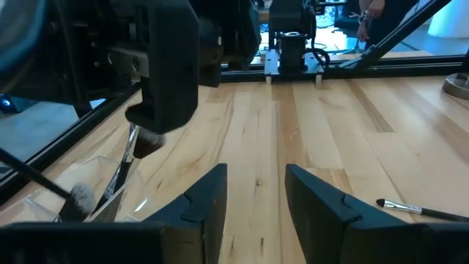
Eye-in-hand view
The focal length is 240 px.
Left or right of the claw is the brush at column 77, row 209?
Left.
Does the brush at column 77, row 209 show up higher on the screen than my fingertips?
No.
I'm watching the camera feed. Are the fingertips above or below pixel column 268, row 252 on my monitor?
Above.
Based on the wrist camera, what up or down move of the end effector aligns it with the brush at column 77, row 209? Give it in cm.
3.4 centimeters down.
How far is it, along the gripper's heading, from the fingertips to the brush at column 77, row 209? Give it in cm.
1.8 centimeters.
